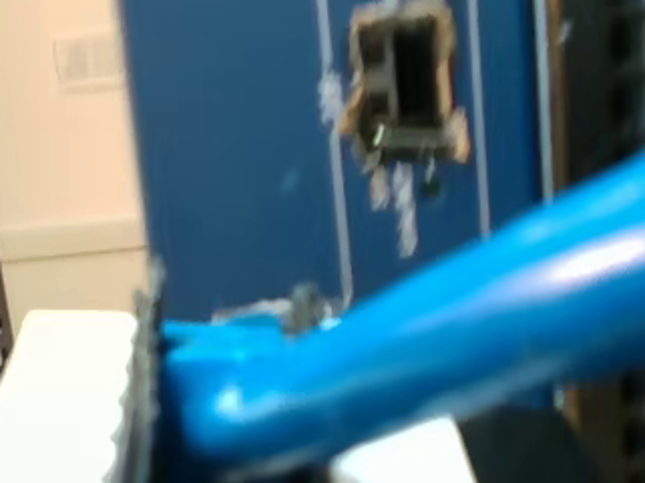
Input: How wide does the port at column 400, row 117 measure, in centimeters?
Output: 1.0 cm, roughly.
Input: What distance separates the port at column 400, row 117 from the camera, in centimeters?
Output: Estimated at 13.1 cm.
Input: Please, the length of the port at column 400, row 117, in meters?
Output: Roughly 0.016 m.
